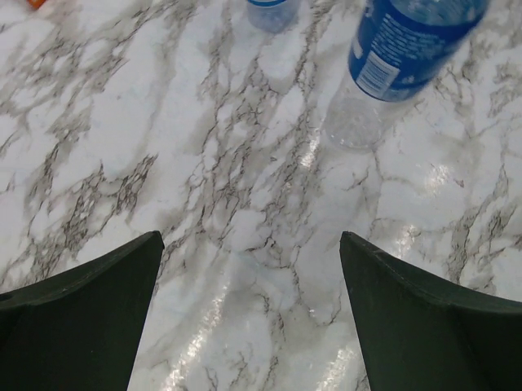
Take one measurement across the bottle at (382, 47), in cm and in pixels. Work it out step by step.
Actual size: about 5.7 cm
Edge pixels: (358, 27), (427, 84)
Size in pixels = sqrt((427 - 358)^2 + (84 - 27)^2) = 89 px
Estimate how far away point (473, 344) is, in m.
0.063
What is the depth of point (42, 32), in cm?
36.5
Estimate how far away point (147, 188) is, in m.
0.316
